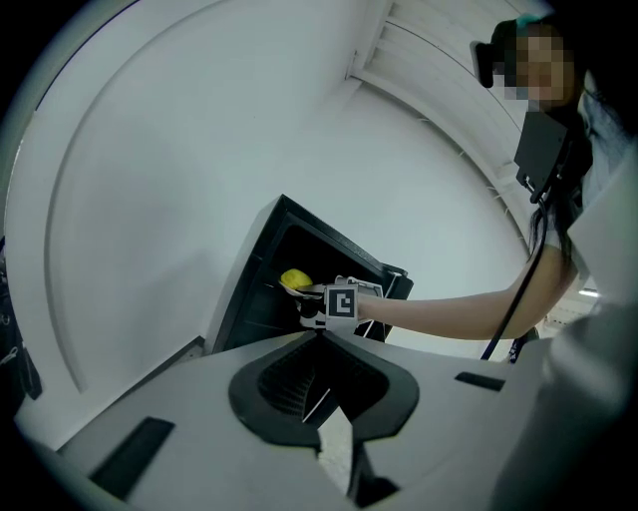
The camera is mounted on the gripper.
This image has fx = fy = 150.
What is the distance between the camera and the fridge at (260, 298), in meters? 0.543
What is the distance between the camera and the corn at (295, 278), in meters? 0.374
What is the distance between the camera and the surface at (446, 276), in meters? 1.172
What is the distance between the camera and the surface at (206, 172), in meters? 0.644
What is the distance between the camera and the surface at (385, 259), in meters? 1.074
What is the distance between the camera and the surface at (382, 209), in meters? 1.062
